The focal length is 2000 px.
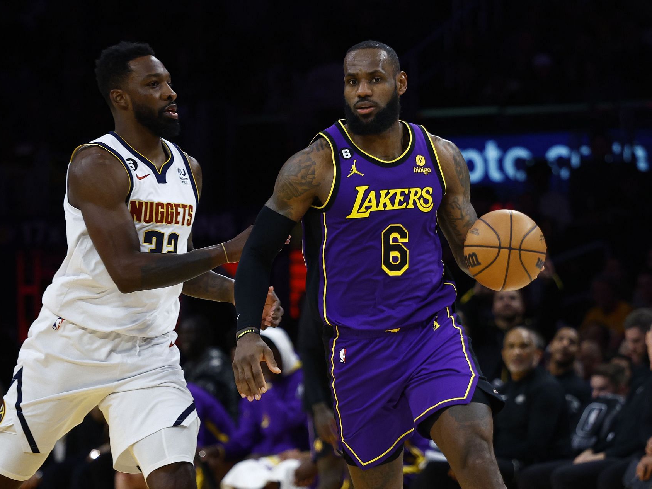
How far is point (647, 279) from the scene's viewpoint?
1853cm

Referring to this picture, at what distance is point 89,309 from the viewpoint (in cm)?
865

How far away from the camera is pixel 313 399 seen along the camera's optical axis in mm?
13680

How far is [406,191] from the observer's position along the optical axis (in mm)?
8522

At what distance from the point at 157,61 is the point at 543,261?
2.11 m

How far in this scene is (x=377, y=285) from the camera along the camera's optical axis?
850 centimetres

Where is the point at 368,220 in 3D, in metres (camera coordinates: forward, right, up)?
(8.48, 0.18, 0.10)

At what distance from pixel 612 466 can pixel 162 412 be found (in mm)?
6672

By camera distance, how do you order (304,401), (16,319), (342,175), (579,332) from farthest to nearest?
(16,319), (579,332), (304,401), (342,175)

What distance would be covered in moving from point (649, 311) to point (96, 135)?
12682mm

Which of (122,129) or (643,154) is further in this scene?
(643,154)

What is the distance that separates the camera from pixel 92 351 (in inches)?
338

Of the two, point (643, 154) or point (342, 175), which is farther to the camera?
point (643, 154)

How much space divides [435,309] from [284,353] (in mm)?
9099

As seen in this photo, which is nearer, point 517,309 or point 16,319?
point 517,309

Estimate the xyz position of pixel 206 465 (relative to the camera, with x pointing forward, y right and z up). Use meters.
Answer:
(16.63, -0.99, -1.83)

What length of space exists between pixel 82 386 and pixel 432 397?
1553 millimetres

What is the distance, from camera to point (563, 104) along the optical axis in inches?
903

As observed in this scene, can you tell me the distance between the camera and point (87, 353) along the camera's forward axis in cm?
858

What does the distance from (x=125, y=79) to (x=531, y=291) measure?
1127cm

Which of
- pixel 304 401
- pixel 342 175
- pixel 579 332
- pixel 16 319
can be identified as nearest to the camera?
pixel 342 175

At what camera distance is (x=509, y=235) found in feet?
28.3

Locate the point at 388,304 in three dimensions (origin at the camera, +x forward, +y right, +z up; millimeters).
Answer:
(8468, 265, -252)
